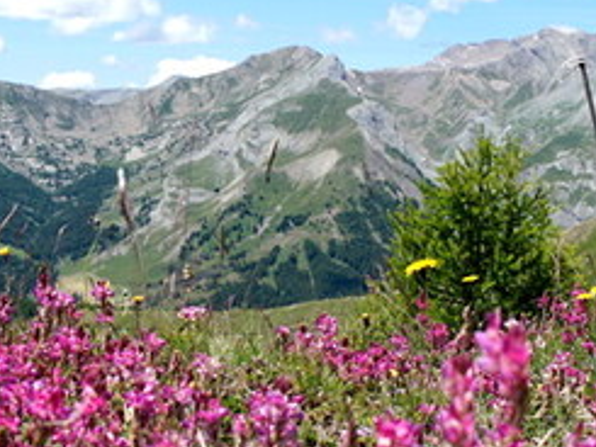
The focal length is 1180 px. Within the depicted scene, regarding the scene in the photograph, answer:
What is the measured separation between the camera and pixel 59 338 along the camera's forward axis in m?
6.22

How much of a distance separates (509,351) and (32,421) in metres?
1.97

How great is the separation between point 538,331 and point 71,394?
6.44 metres

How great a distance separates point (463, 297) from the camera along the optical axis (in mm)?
19961

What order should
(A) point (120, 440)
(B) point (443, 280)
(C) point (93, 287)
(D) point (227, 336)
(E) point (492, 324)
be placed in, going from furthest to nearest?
(B) point (443, 280)
(D) point (227, 336)
(C) point (93, 287)
(A) point (120, 440)
(E) point (492, 324)

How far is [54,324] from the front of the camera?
6.93 metres

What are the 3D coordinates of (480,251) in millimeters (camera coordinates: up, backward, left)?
(-467, -20400, -2908)

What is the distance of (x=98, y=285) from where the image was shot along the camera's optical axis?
6853 millimetres

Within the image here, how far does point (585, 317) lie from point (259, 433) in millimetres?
7828

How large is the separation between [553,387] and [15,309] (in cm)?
354

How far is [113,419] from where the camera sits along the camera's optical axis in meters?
4.97

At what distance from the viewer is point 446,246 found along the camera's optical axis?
20.5 m

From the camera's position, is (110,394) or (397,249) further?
(397,249)

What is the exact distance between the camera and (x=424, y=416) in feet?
22.8

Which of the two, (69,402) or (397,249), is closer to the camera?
(69,402)

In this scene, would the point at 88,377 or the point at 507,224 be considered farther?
the point at 507,224

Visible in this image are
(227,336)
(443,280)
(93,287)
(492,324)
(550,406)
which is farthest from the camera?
(443,280)

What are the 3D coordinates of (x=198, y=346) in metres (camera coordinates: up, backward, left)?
(-1.05, -10.11, 0.86)

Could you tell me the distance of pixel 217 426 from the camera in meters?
5.06

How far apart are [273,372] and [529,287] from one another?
12045 mm

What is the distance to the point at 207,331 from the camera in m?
11.1

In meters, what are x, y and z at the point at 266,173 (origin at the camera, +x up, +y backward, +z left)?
(0.37, -8.88, 0.25)

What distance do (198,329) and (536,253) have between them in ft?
34.0
